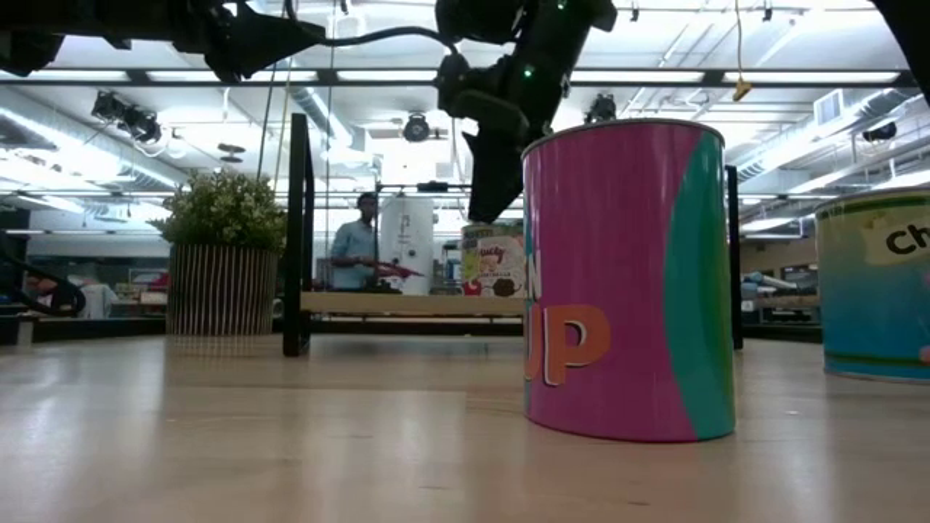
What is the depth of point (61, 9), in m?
0.304
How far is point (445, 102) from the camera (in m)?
0.438
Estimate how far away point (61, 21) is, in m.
0.310
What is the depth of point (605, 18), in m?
0.406
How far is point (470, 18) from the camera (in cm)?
41.9
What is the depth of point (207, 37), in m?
0.359
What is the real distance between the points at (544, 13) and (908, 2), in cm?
30.3
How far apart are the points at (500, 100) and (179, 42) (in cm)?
23.6
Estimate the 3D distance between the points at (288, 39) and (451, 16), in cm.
14.2
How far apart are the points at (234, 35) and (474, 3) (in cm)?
20.2
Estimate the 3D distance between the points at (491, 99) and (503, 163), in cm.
6.7
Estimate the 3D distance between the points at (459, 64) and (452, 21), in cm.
5.0
